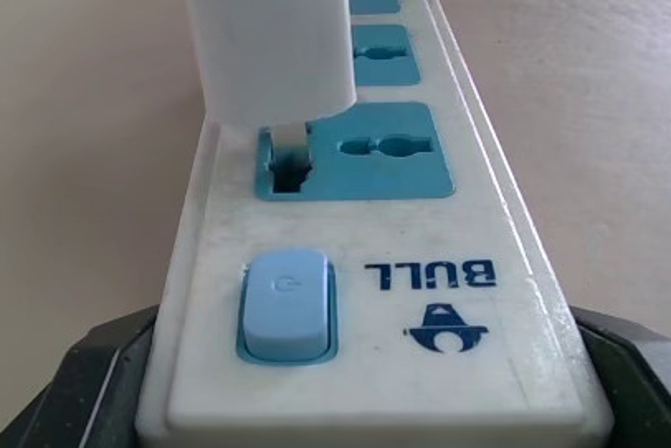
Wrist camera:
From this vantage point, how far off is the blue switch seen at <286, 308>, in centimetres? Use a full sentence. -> In camera coordinates, the blue switch seen at <286, 308> has a depth of 8.5 cm.
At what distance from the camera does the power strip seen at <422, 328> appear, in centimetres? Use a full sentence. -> The power strip seen at <422, 328> appears at a camera distance of 8.6 cm.
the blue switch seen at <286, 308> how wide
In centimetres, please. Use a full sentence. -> The true width of the blue switch seen at <286, 308> is 1.3 cm.
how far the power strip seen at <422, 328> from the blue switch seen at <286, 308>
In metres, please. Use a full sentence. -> The distance from the power strip seen at <422, 328> to the blue switch seen at <286, 308> is 0.018 m.
